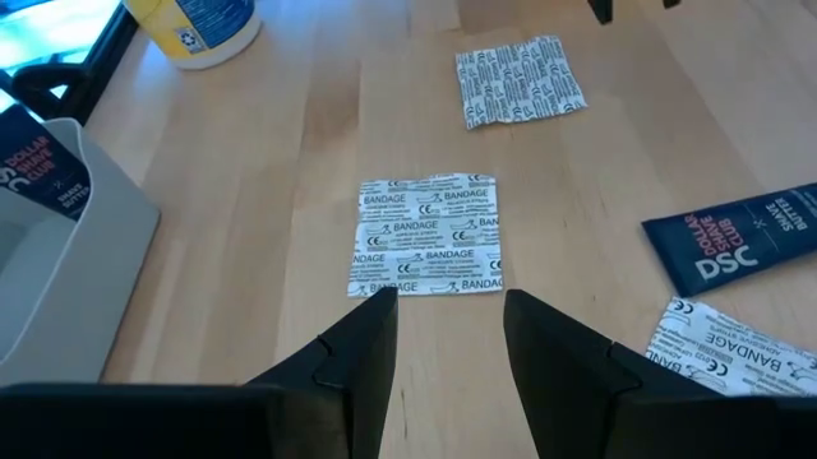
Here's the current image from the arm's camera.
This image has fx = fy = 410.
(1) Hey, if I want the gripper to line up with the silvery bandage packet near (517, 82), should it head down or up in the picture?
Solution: Up.
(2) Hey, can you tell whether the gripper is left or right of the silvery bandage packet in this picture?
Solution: Left.
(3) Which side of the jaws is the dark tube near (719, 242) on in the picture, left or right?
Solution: Right.
